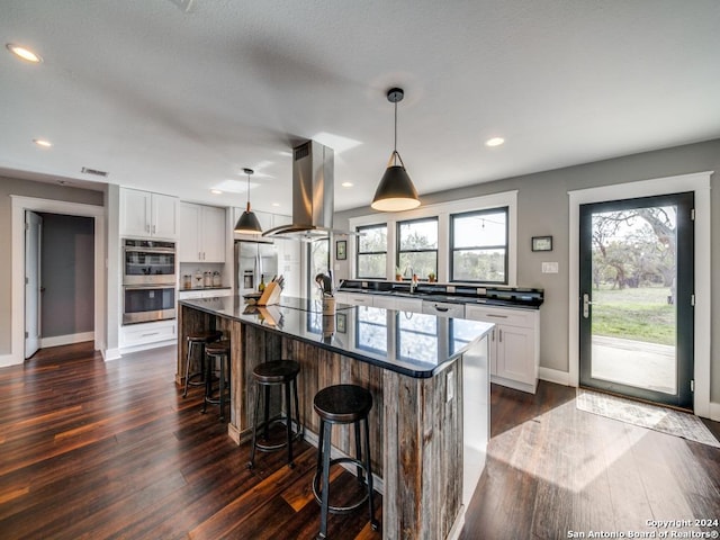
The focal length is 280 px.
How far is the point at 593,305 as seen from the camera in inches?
122

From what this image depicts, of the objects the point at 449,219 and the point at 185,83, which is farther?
the point at 449,219

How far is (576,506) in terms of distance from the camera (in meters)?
1.56

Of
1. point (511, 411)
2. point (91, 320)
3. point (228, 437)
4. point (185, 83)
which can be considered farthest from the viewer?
point (91, 320)

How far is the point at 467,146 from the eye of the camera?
2.74 metres

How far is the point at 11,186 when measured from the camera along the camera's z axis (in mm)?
3729

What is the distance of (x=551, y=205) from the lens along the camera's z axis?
11.0 ft

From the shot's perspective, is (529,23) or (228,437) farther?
(228,437)

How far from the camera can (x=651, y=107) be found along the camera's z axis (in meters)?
2.04

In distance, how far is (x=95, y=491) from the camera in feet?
5.39

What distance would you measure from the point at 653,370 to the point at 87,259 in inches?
327

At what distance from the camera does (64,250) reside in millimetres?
4793

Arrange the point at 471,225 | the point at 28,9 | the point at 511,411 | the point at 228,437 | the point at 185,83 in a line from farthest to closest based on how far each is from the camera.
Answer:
1. the point at 471,225
2. the point at 511,411
3. the point at 228,437
4. the point at 185,83
5. the point at 28,9

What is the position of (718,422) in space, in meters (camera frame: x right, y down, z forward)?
(3.15, 1.34, 2.43)

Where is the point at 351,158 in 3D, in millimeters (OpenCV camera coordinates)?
(-92, -1221, 3023)

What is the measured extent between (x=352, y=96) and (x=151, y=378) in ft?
12.2

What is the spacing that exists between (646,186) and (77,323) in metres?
8.36

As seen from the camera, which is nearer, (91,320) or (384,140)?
(384,140)

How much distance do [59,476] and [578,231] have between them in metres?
4.94

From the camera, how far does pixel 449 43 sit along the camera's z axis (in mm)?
1459

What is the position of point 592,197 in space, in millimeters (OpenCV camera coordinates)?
(2579, -805, 3076)

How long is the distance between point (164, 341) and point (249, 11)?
16.2 ft

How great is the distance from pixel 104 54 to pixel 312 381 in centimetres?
240
